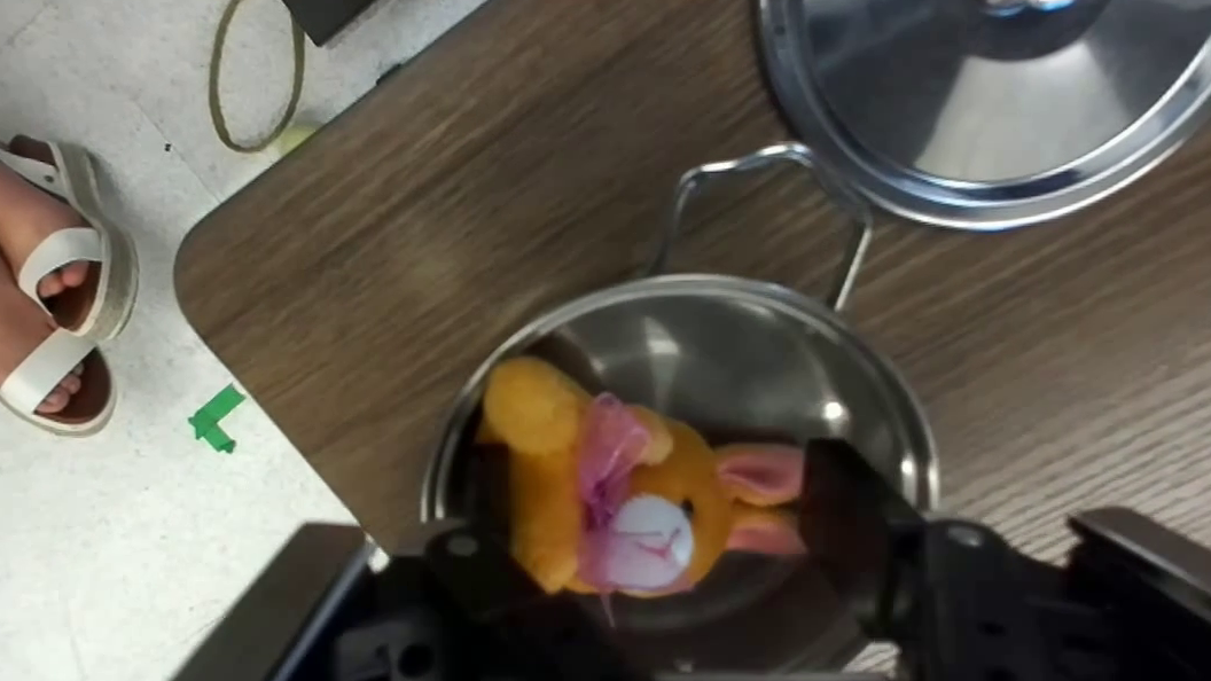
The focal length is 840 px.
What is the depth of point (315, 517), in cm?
98.2
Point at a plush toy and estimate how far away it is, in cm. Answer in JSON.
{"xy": [694, 471], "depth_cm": 15.3}
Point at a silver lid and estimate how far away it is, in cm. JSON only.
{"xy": [997, 110], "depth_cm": 15.4}
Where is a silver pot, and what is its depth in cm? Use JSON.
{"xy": [743, 341], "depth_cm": 16.3}
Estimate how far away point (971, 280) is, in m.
0.170
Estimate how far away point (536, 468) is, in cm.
14.7
